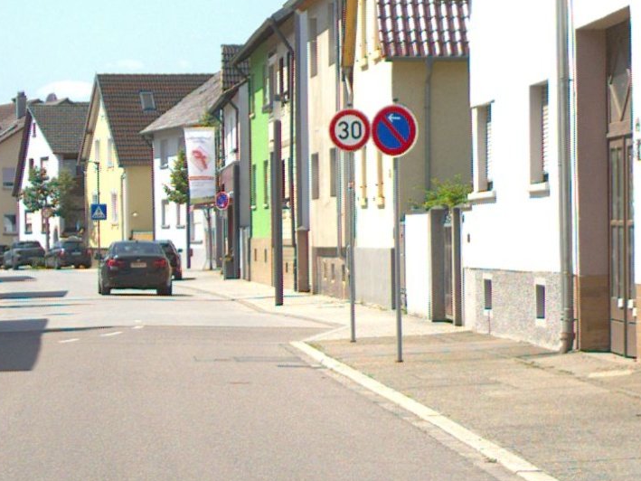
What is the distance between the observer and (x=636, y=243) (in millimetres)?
34990

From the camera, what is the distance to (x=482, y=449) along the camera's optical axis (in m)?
21.9

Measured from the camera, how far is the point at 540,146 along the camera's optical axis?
4022 centimetres

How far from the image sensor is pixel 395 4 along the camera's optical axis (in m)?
63.3

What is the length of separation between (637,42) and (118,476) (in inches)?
665

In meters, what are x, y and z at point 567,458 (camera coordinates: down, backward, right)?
(1.44, -20.65, 1.65)

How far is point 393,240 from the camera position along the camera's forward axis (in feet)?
210

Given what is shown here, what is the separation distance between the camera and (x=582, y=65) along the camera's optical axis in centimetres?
3666

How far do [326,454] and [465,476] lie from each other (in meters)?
2.07

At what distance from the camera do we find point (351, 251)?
74.3 m

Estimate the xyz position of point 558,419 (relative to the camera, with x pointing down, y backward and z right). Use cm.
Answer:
(140, -2439, 187)

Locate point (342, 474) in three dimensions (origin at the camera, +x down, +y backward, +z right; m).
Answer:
(1.47, -19.55, 0.14)

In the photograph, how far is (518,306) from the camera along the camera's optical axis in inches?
1682

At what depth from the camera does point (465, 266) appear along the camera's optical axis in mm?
50759
